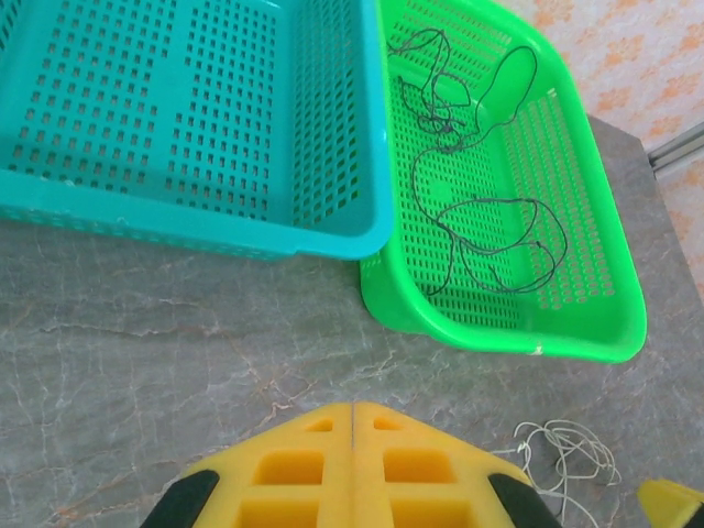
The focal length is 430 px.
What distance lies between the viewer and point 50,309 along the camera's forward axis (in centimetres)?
25.1

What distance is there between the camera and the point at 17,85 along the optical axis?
0.933 feet

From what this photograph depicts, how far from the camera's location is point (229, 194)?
13.05 inches

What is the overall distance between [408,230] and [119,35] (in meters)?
0.28

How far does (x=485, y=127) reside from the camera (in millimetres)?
526

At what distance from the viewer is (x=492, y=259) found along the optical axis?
1.440 feet

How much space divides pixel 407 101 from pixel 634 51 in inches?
14.60

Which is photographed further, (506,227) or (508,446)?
(506,227)

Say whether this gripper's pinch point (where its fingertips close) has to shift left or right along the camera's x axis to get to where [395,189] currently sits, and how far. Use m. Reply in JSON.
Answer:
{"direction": "right", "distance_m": 0.029}

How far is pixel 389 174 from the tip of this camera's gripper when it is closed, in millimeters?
201

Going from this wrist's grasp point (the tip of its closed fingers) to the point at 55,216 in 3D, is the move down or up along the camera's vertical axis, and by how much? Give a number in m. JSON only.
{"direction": "up", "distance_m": 0.055}

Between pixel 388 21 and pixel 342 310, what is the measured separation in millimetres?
305

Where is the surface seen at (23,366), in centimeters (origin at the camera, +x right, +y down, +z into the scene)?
(-17.7, 5.6, 23.5)

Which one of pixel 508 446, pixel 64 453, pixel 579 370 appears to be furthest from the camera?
pixel 579 370

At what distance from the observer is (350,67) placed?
320 mm

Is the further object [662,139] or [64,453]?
[662,139]

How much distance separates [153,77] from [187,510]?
0.36 meters

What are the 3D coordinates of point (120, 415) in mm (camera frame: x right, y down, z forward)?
(-131, 87, 248)

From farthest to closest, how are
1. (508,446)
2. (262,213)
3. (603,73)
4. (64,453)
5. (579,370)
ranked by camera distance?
(603,73), (579,370), (508,446), (262,213), (64,453)

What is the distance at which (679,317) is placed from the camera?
58.8 cm

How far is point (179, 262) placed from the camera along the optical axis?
0.973ft

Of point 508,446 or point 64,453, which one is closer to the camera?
point 64,453

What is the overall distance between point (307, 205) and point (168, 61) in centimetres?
16.9

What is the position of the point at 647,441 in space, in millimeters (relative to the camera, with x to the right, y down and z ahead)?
(321, 189, 458)

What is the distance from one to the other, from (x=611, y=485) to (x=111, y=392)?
44.2cm

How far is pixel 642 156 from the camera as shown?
0.73 meters

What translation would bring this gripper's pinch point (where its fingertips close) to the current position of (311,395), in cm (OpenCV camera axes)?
(-2.6, 5.7, 21.1)
